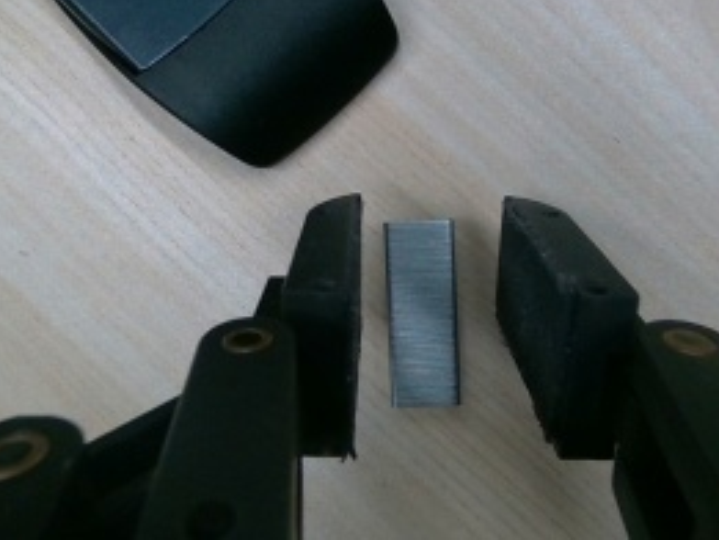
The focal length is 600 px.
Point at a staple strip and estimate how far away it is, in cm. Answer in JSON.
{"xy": [422, 309], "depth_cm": 9.5}
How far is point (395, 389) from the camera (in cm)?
11.0
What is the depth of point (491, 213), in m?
0.117
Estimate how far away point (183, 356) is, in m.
0.122
